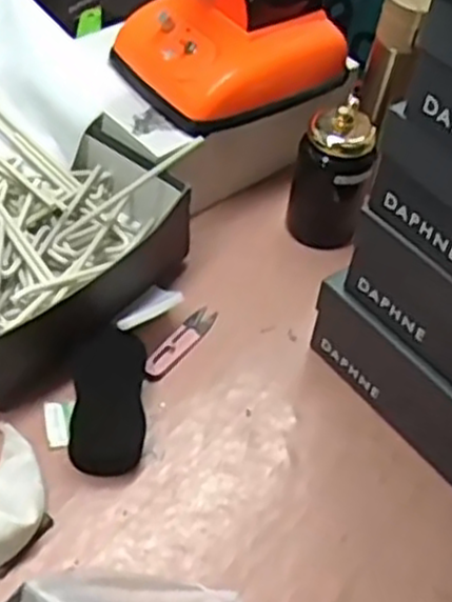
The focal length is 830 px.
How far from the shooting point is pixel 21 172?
0.828 metres

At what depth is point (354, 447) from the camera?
2.399 feet

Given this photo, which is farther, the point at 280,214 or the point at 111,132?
the point at 280,214

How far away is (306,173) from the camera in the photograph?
870mm

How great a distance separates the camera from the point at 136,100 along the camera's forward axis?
844 millimetres

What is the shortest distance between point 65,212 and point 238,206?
0.685ft

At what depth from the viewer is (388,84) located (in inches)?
33.83

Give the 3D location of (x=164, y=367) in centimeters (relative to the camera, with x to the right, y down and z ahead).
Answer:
(-5.6, 6.1, 76.3)

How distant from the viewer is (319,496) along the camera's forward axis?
702 millimetres

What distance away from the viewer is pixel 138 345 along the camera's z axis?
75.1 centimetres

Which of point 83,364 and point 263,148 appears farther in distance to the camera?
point 263,148

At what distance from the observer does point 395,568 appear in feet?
2.197

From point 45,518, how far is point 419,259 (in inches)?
13.94

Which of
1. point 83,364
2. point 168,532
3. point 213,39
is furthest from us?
point 213,39

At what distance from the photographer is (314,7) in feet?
2.785

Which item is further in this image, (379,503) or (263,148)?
(263,148)

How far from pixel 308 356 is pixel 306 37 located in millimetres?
322

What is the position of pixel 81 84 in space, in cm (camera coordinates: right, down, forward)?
(-15.2, -22.8, 85.3)

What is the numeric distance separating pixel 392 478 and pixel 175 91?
16.59 inches

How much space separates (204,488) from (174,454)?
0.039 meters

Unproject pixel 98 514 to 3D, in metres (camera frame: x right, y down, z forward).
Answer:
(-0.103, 0.172, 0.673)

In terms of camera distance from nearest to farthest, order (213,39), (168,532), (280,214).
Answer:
(168,532) < (213,39) < (280,214)

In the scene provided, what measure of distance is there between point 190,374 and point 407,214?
0.872ft
